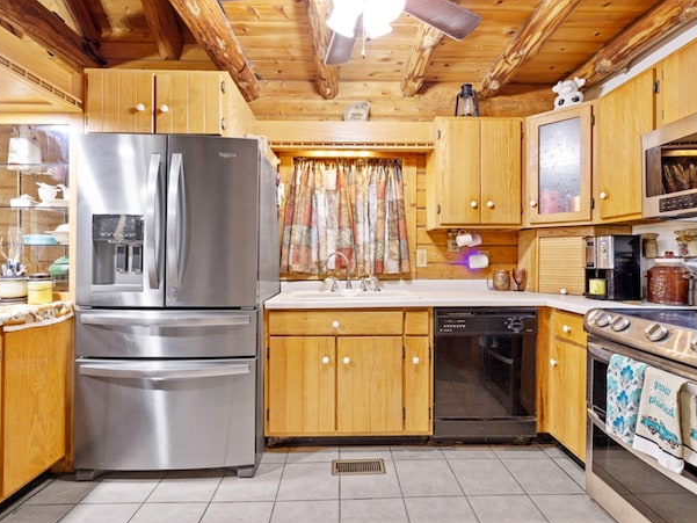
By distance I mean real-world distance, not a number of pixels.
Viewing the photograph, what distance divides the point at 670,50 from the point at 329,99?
2107 millimetres

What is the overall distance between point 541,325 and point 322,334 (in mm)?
1299

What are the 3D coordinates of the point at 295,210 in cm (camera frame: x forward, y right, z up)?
(281, -39, 37)

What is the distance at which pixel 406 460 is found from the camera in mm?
2182

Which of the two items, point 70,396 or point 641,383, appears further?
point 70,396

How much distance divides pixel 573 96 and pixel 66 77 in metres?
2.95

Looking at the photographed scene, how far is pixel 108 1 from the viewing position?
255cm

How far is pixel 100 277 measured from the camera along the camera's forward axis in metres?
2.03

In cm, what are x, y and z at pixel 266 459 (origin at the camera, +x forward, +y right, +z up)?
(221, -47, -112)

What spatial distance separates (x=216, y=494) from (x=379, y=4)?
228cm

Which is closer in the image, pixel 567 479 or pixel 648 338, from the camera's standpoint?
pixel 648 338

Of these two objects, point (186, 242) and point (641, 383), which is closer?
point (641, 383)

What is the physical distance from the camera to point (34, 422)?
1802 millimetres

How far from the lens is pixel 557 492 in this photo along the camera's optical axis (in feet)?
6.17

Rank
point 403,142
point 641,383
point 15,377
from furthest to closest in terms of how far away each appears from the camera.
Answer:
point 403,142, point 15,377, point 641,383

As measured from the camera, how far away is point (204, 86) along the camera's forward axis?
2.14 m

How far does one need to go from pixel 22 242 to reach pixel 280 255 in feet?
4.74

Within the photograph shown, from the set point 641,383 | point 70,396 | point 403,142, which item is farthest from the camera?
point 403,142

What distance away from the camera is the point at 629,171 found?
80.4 inches

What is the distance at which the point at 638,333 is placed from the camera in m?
1.50

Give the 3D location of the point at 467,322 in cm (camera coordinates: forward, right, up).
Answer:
(228, 71, -36)

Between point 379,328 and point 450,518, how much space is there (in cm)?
97

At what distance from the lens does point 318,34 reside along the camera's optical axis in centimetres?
216
